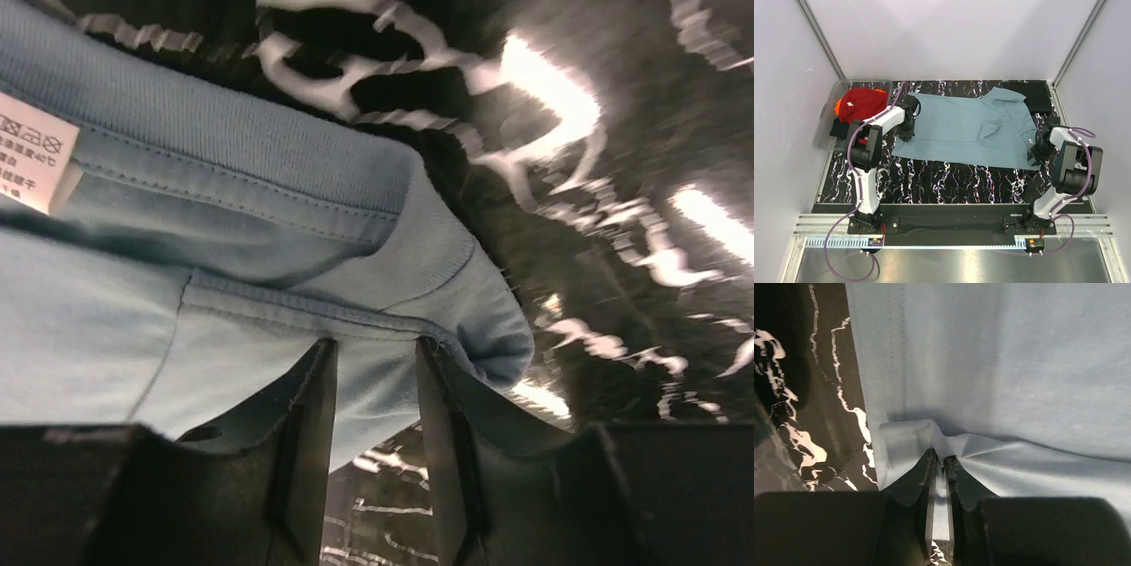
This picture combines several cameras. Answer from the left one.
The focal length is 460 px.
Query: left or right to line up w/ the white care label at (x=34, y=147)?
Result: left
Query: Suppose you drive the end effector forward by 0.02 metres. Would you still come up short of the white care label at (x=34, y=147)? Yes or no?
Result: No
